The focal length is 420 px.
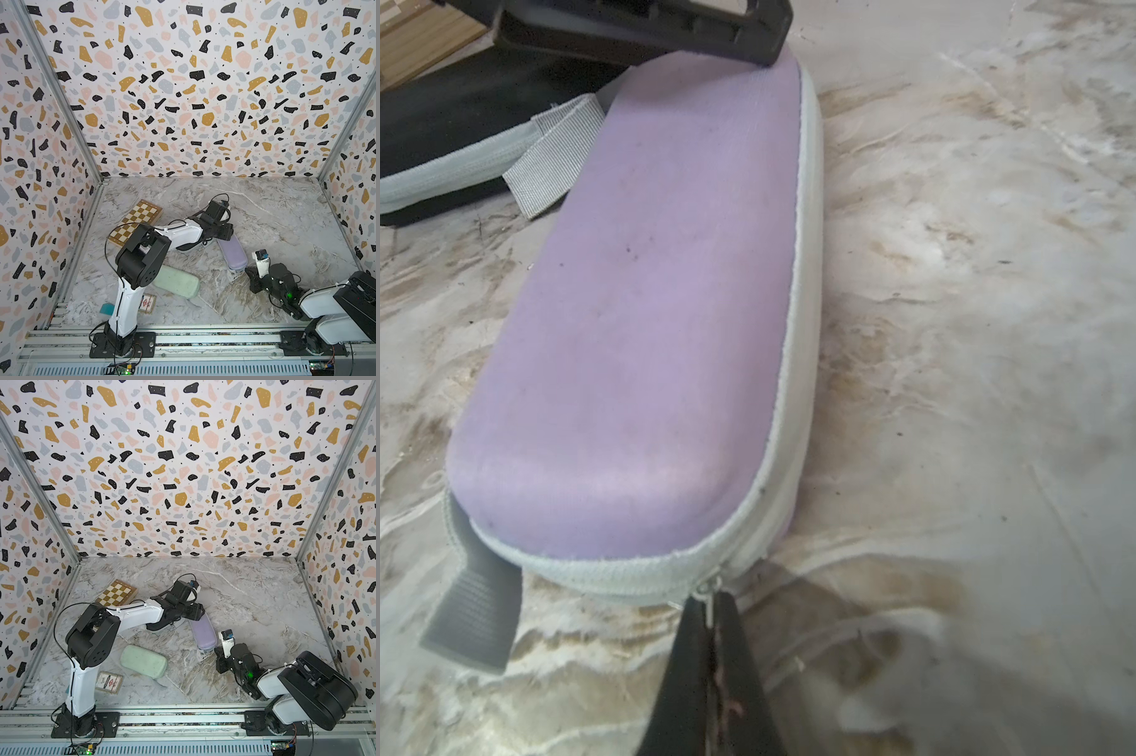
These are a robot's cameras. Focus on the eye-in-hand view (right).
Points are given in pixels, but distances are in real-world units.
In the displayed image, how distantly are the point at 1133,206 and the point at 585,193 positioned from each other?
6.68 inches

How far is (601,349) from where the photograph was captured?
90 mm

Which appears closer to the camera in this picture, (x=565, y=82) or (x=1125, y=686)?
(x=1125, y=686)

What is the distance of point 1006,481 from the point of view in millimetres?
113

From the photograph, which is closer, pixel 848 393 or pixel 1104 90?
pixel 848 393

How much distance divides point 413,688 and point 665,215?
0.139 metres

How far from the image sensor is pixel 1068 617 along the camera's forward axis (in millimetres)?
99

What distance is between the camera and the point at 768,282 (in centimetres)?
9.9

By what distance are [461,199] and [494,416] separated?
0.591 ft

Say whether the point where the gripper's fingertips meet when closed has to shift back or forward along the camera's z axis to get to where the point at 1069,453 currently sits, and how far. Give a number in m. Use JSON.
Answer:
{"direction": "forward", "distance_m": 0.020}

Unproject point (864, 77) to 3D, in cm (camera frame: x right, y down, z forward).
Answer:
(4.8, -13.0, 20.3)

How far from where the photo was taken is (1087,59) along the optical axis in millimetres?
184

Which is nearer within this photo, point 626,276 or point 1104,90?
point 626,276

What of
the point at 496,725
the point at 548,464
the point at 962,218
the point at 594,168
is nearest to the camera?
the point at 548,464

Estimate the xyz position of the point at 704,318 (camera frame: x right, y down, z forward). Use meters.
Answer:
(-0.012, -0.012, 0.091)

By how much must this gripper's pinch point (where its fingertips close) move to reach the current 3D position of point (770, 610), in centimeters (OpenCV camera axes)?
(1.3, 0.3, 1.1)

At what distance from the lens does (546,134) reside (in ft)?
0.552

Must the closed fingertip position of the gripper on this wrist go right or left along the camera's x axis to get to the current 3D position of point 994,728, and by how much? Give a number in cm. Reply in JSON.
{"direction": "right", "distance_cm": 5.7}

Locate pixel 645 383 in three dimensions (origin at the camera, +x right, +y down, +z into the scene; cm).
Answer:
(-2.3, 0.1, 8.3)

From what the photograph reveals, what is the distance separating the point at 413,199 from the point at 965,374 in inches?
9.82

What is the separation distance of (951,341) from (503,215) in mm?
209

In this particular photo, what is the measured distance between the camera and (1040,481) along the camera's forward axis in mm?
112

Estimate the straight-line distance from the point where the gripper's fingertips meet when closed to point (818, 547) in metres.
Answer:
0.032

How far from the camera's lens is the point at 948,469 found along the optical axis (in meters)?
0.116

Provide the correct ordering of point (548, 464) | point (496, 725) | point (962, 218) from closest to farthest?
point (548, 464) → point (496, 725) → point (962, 218)

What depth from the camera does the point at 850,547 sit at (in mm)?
110

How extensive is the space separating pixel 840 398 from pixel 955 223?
0.244 ft
